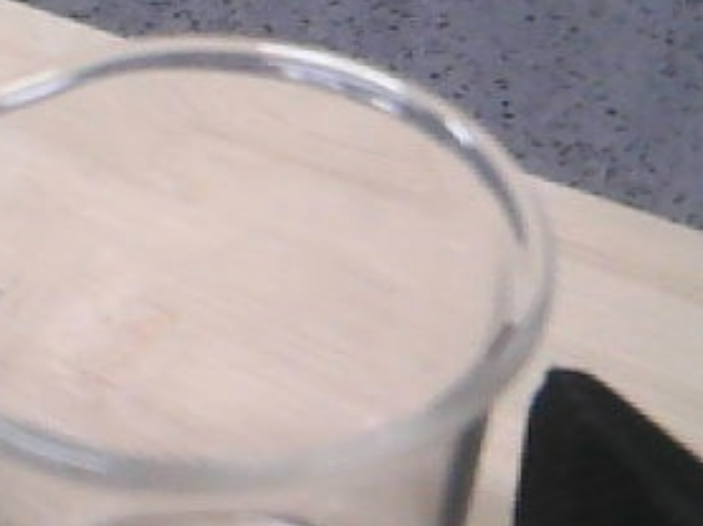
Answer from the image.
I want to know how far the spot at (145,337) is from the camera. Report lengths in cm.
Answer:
16.2 cm or so.
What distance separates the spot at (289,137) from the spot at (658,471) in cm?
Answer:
They're about 11.1 cm apart.
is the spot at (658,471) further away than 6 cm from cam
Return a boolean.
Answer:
True
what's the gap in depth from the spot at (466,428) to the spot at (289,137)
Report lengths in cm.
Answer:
4.7 cm more distance.
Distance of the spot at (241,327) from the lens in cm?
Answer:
16.6 cm.
